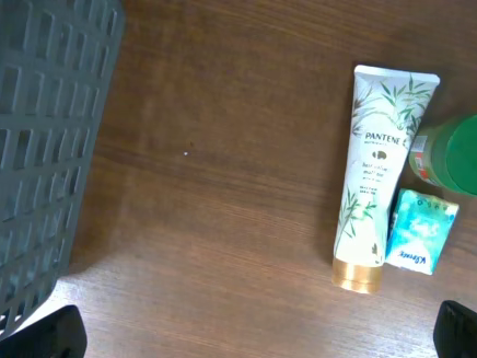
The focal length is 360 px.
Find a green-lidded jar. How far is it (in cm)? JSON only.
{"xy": [472, 152], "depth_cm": 27.3}
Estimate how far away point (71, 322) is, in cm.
9.0
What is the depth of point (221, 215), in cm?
37.6
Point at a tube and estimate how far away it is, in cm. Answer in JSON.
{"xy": [394, 92], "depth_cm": 32.6}
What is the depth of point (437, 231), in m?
0.337
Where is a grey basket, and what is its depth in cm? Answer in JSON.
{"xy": [14, 56], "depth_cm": 19.6}
